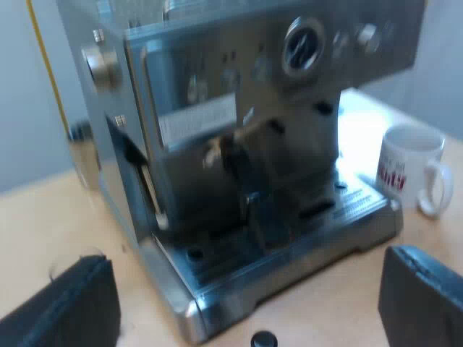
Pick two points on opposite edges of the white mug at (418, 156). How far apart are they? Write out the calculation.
Real size ~ 11.7 cm
Edge pixels: (410, 208), (424, 127)
Apparent size = sqrt((424 - 410)**2 + (208 - 127)**2) = 82 px
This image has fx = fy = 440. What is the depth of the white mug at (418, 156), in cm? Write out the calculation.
Depth = focal length * real size / apparent size = 440 * 11.7 / 82 = 62.8 cm
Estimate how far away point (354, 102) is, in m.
0.908
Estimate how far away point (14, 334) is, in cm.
7.8
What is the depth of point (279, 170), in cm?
59.4
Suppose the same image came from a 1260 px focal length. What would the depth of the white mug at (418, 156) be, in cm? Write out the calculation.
Depth = focal length * real size / apparent size = 1260 * 11.7 / 82 = 179.8 cm
